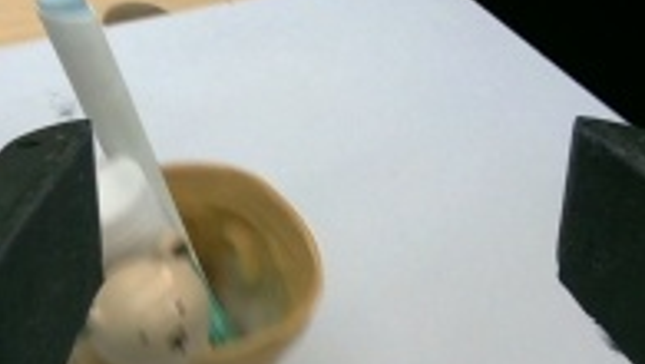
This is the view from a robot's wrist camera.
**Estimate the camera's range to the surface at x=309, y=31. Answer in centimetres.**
44.4 cm

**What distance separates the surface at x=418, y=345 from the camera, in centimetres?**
31.2 cm

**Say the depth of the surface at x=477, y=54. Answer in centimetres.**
49.6 cm

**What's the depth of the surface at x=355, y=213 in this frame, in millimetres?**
352 mm

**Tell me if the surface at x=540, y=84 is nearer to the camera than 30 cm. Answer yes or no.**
no

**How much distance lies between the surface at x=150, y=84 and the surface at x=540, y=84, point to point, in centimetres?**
27.2 cm

